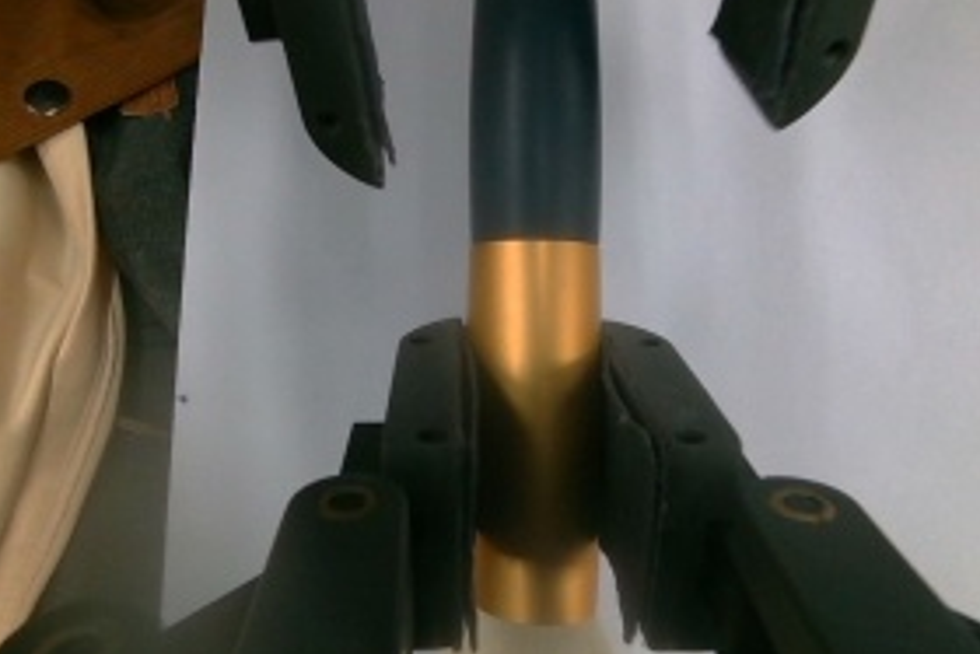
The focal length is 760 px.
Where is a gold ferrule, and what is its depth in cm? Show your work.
Location: (537, 278)
Edges: (535, 243), (535, 620)
Size in the image = 620 - 243 = 377 px
Actual size ≈ 4.0 cm
Depth = focal length × actual size / size in the image = 760 × 4.0 / 377 = 8.1 cm
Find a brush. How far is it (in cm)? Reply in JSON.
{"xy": [530, 330], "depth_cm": 7.9}
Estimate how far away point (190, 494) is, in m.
0.176
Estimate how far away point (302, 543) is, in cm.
6.1
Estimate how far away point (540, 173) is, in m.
0.079
